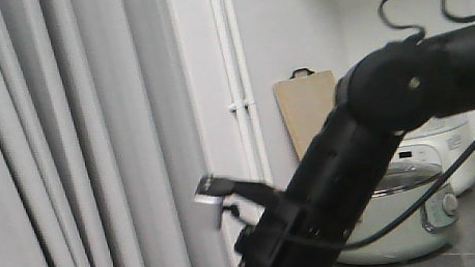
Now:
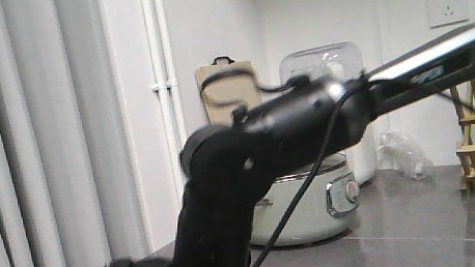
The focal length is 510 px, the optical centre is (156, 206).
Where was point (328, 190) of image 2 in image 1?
[423, 205]
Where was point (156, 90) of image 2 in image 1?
[233, 110]
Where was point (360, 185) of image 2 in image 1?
[459, 195]
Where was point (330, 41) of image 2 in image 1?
hidden
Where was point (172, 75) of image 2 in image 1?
[249, 92]
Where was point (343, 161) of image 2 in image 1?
[438, 172]
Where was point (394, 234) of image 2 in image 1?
out of view
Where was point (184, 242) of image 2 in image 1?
moved
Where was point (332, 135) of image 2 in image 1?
moved
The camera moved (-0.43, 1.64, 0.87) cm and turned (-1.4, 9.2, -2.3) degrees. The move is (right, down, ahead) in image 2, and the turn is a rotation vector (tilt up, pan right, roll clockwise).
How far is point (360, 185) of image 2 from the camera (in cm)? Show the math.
Same point in image 1: (459, 195)
Lens distortion: small
Corrected for the turn = (459, 195) rotated by (1.4, -9.2, 2.3) degrees = (358, 194)
Parallax in y = 194 - 185 = 9 px, too small to triangulate
Estimated depth ≈ 132.8 cm
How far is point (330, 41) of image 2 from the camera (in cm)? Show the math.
Same point in image 1: hidden, so can't triangulate
Estimated depth ≈ 145.9 cm
